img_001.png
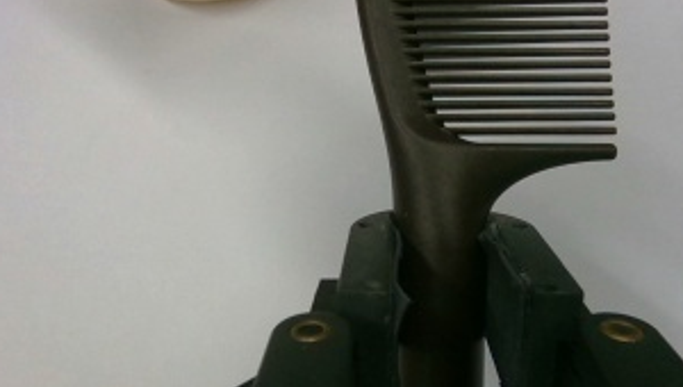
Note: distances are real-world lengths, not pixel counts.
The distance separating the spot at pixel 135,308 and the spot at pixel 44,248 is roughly 48 millimetres.
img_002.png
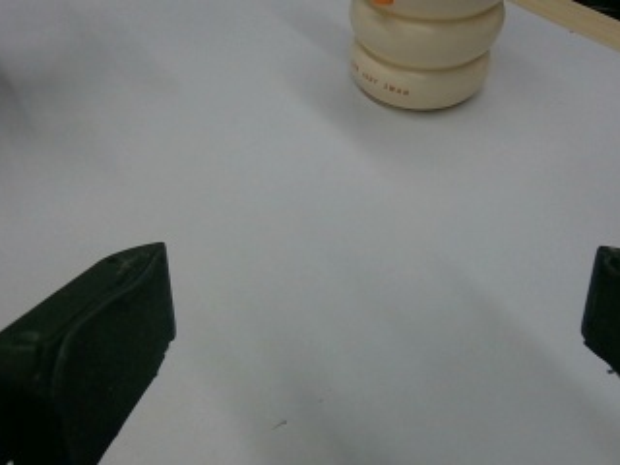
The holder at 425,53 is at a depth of 253 millimetres.
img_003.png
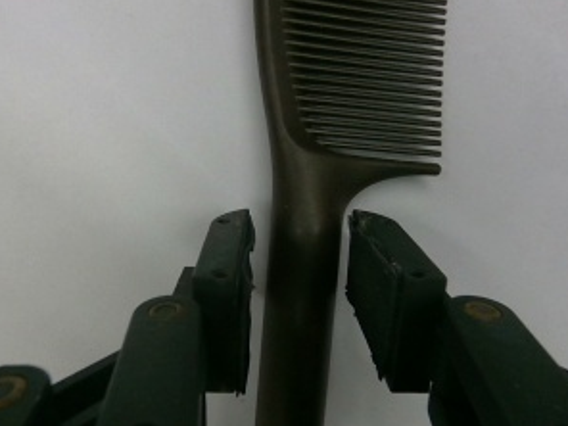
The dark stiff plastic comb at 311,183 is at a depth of 87 millimetres.
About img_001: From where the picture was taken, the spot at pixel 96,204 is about 210 millimetres away.
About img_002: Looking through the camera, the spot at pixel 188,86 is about 331 millimetres away.
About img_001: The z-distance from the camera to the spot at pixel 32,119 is 234 millimetres.
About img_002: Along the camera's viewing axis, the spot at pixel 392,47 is 258 millimetres out.
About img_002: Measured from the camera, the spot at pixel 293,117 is 299 millimetres away.
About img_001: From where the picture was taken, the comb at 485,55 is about 80 millimetres away.
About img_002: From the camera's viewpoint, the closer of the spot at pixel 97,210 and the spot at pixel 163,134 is the spot at pixel 97,210.
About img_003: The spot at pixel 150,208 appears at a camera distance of 111 millimetres.
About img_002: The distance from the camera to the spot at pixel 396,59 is 265 millimetres.
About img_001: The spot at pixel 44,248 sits 206 millimetres from the camera.
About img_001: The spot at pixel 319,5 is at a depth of 229 millimetres.
